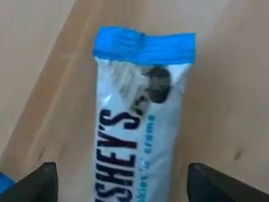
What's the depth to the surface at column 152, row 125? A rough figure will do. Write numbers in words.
Eleven centimetres.
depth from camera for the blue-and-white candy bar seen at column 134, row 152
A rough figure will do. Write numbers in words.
Eleven centimetres.
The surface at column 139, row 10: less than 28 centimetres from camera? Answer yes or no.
Yes.
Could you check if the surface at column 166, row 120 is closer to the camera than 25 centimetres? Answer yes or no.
Yes.
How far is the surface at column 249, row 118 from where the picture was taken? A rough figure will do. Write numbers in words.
Thirteen centimetres.
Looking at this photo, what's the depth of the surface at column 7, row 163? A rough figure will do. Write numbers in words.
Thirteen centimetres.
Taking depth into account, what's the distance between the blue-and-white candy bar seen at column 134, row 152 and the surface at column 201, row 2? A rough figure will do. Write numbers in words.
Six centimetres.
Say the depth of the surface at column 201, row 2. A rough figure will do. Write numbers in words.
Twelve centimetres.
